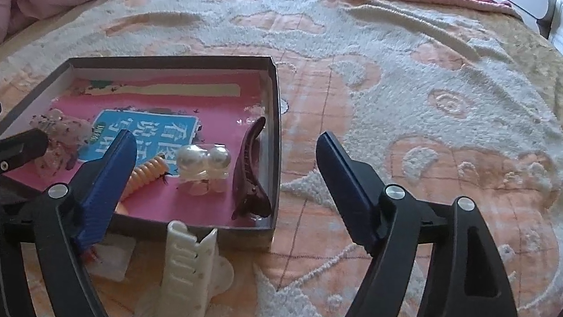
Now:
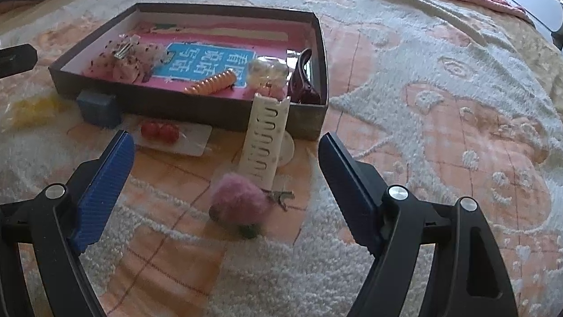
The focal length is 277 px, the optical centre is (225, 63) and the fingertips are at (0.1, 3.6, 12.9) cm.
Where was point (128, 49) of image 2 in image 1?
[49, 128]
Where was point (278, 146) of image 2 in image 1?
[202, 289]
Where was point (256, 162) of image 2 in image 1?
[177, 306]
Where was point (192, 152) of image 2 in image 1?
[112, 276]
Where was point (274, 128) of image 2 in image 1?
[194, 272]
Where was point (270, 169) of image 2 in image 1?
[194, 315]
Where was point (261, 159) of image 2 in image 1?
[182, 305]
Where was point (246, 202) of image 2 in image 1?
out of view
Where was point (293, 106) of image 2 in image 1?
[225, 231]
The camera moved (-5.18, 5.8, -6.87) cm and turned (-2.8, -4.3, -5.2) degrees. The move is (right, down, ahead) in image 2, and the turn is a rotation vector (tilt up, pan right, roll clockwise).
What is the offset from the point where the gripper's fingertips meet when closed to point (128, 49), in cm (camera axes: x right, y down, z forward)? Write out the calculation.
Same point in image 1: (49, 128)
Lens distortion: too large to triangulate
Depth by eye ≈ 32.6 cm
Right of the camera ≈ -12.0 cm
Down from the camera ≈ -1.8 cm
From the fingertips = (right, down, depth) − fingertips = (-12.0, -1.8, 32.6) − (0.1, 3.6, 12.9) = (-12.1, -5.4, 19.7) cm
Between the fingers? no
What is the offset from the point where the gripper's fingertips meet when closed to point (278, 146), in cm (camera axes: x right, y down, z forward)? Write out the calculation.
Same point in image 1: (202, 289)
Lens distortion: too large to triangulate
Depth by eye ≈ 18.8 cm
Right of the camera ≈ 3.7 cm
Down from the camera ≈ 5.8 cm
From the fingertips = (right, down, depth) − fingertips = (3.7, 5.8, 18.8) − (0.1, 3.6, 12.9) = (3.6, 2.2, 5.9) cm
Between the fingers? no
